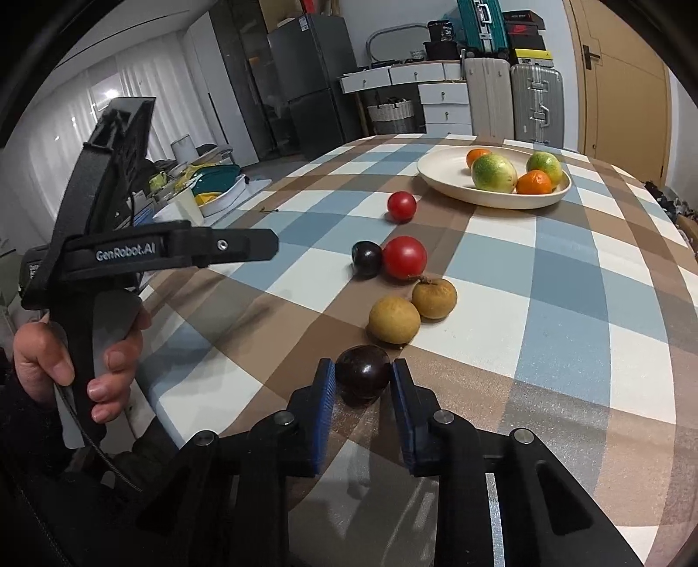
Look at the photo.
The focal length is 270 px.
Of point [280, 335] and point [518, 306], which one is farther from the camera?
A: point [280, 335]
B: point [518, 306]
A
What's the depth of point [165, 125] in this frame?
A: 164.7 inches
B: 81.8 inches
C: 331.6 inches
B
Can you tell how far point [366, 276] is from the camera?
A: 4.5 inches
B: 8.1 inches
B
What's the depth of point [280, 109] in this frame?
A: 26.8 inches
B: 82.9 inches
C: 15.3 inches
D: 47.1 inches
B
